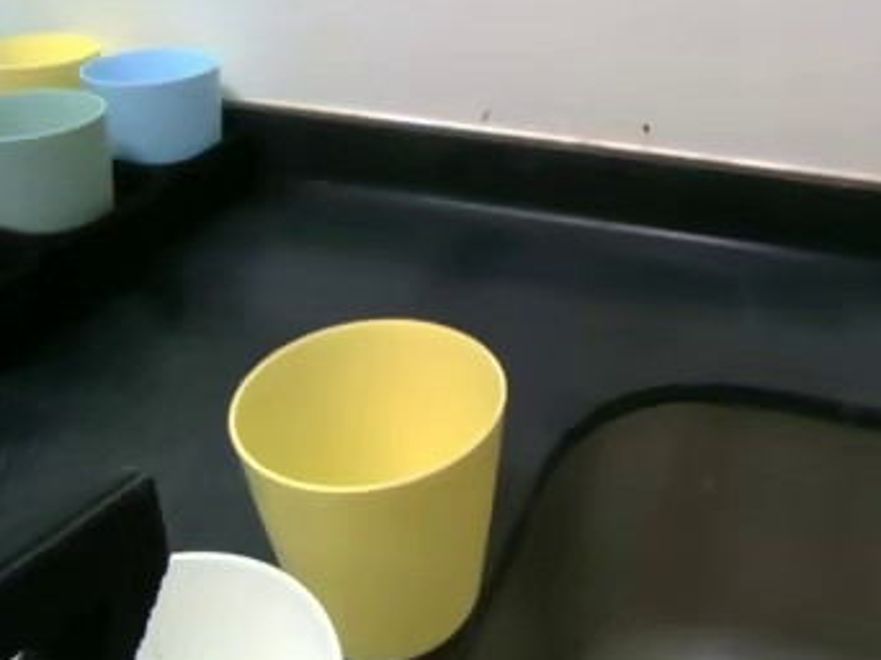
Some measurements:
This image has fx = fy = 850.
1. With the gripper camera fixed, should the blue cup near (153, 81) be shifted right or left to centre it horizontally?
right
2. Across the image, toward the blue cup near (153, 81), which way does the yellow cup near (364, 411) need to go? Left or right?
left
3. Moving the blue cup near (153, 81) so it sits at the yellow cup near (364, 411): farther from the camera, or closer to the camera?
closer
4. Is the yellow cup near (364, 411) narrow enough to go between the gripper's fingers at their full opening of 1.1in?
no
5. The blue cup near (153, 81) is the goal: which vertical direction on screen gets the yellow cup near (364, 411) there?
up
